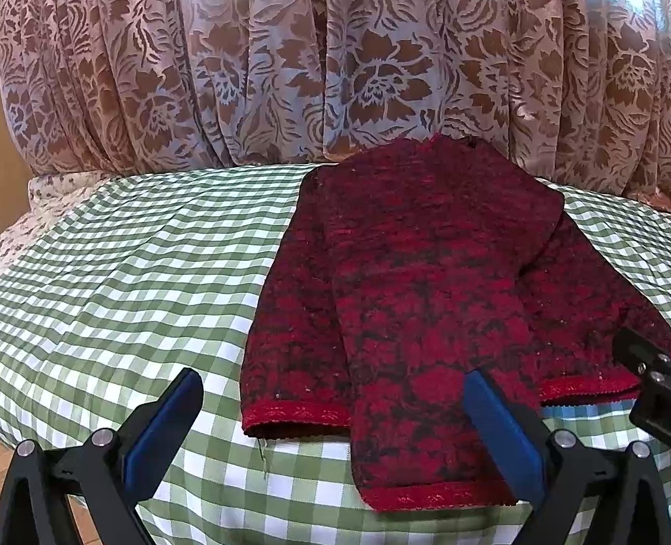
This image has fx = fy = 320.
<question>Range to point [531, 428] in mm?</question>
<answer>Approximately 67 mm.</answer>
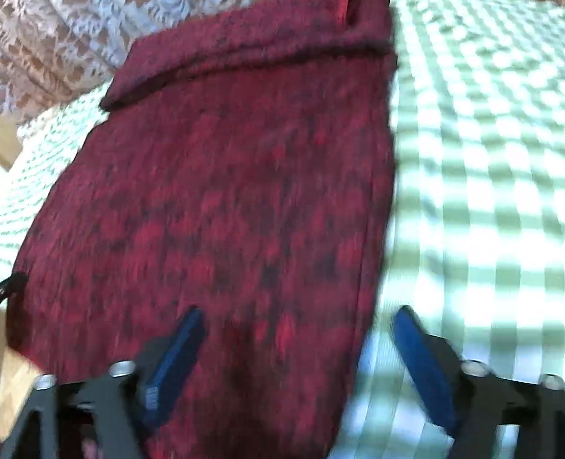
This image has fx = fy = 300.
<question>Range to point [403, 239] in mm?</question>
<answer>Approximately 127 mm.</answer>
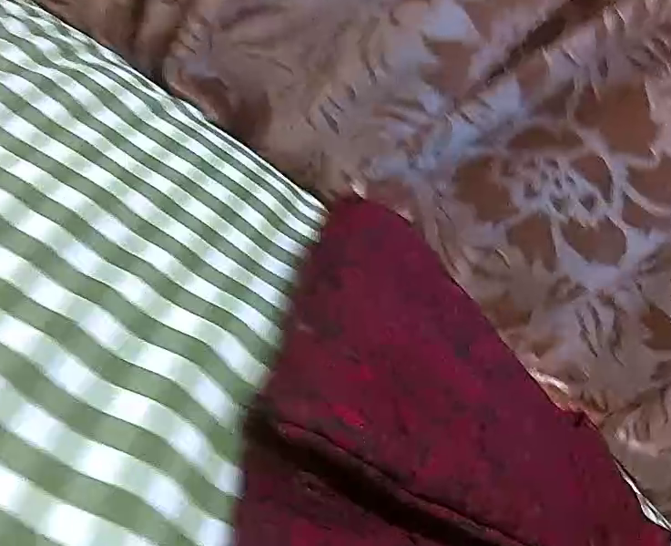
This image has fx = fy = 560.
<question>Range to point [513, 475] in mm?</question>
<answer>Approximately 281 mm.</answer>
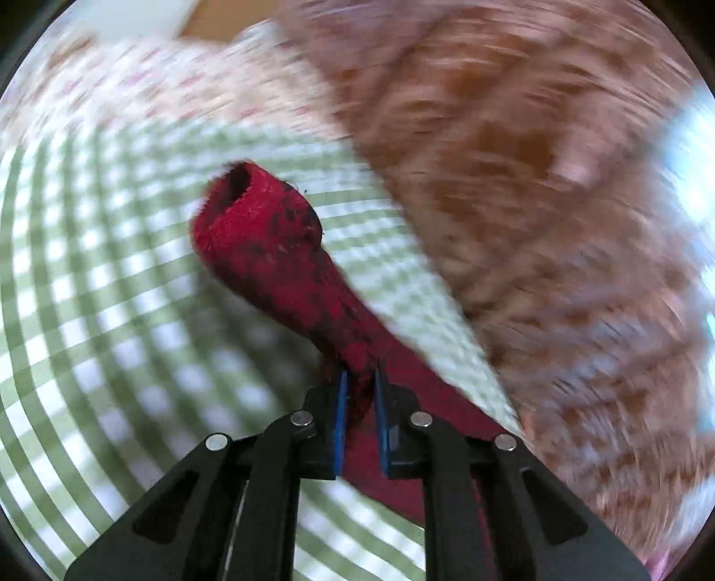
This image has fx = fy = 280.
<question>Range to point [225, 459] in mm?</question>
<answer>Approximately 56 mm.</answer>
